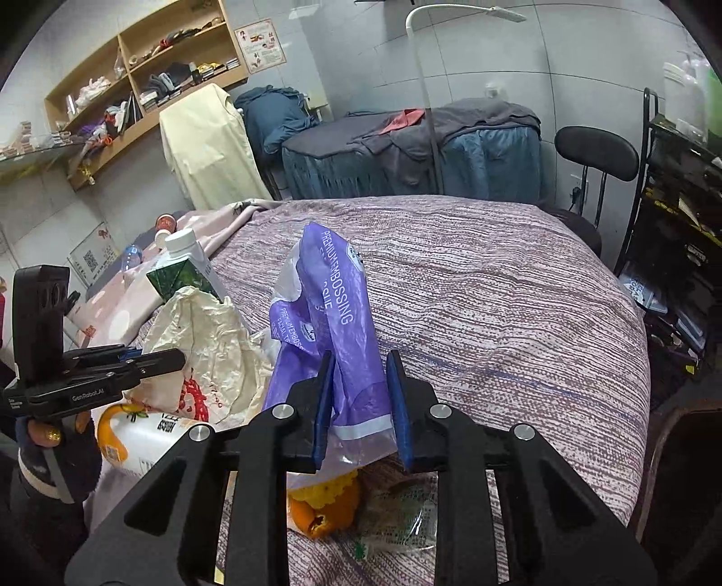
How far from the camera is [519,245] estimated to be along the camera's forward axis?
0.724ft

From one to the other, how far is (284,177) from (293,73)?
4.266ft

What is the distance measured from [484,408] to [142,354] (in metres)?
0.248

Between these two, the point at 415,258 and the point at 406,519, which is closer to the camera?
the point at 406,519

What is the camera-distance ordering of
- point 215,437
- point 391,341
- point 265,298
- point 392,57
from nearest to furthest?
1. point 215,437
2. point 391,341
3. point 265,298
4. point 392,57

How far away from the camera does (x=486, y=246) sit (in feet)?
0.776

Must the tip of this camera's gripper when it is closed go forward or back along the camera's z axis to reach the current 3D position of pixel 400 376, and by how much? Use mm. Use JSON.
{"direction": "back", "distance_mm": 33}

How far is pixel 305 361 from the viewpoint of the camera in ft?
0.479

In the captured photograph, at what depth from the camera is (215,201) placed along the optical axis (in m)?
1.293

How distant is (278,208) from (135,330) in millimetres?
402

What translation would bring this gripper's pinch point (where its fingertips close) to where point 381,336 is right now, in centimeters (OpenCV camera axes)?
(1.4, 0.0, 9.0)

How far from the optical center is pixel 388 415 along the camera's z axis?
3.55 inches

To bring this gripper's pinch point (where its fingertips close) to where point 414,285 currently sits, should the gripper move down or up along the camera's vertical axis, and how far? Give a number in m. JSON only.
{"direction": "up", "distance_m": 0.042}

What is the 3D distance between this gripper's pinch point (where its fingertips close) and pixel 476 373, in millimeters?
82

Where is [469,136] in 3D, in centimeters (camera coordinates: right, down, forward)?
(28.3, -40.7, 61.0)

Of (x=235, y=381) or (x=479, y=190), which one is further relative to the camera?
(x=479, y=190)

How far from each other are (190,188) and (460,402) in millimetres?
1551

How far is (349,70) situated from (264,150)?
0.959 metres

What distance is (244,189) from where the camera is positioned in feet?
4.356

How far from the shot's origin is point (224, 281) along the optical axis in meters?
0.406

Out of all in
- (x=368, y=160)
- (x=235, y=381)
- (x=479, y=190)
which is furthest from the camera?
(x=368, y=160)

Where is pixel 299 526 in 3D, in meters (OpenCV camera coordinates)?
(-0.038, 0.141, 0.119)

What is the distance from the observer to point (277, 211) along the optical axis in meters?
0.573

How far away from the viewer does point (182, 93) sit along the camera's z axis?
1119 millimetres

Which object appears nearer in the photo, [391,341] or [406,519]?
[406,519]

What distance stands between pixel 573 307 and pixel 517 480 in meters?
0.160

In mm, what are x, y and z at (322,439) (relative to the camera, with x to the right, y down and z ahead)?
(-12, 44, 74)
